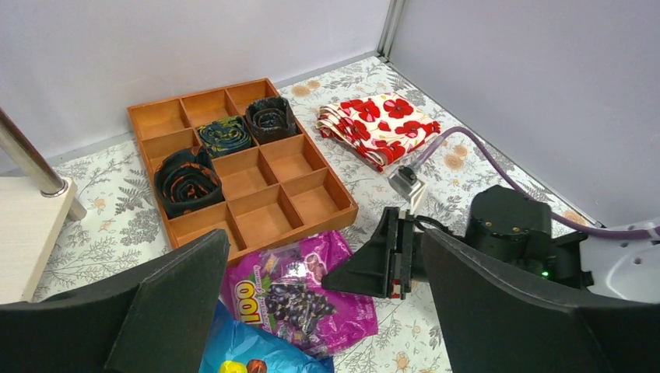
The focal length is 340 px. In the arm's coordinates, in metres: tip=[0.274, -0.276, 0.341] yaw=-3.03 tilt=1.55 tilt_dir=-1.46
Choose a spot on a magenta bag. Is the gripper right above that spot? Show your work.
Magenta bag: at (275, 295)
Spot straight below the gripper: (294, 360)
Error right in the image: about -0.028 m
Error up in the image: about 0.068 m
Image right, in the arm's axes = (cos(yaw), sin(yaw)) = (cos(-3.03), sin(-3.03)) = (-0.994, -0.111)
Image up, in the arm's axes = (-sin(yaw), cos(yaw)) = (0.111, -0.994)
Move = error right * image right + error up * image up = -0.028 * (-0.994, -0.111) + 0.068 * (0.111, -0.994) = (0.035, -0.064) m
New position = tip + move = (0.274, -0.276) + (0.035, -0.064) = (0.309, -0.340) m
Length of the move = sqrt(0.035^2 + (-0.064)^2) = 0.073 m
Lined up (within 0.02 m)? 0.073 >= 0.02, so no
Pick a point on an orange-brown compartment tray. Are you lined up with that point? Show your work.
Orange-brown compartment tray: at (289, 202)
Spot straight below the gripper: (294, 360)
Error right in the image: about -0.022 m
Error up in the image: about 0.219 m
Image right, in the arm's axes = (cos(yaw), sin(yaw)) = (cos(-3.03), sin(-3.03)) = (-0.994, -0.111)
Image up, in the arm's axes = (-sin(yaw), cos(yaw)) = (0.111, -0.994)
Move = error right * image right + error up * image up = -0.022 * (-0.994, -0.111) + 0.219 * (0.111, -0.994) = (0.046, -0.215) m
New position = tip + move = (0.274, -0.276) + (0.046, -0.215) = (0.320, -0.491) m
Length of the move = sqrt(0.046^2 + (-0.215)^2) = 0.220 m
Lined up (within 0.02 m)? 0.220 >= 0.02, so no
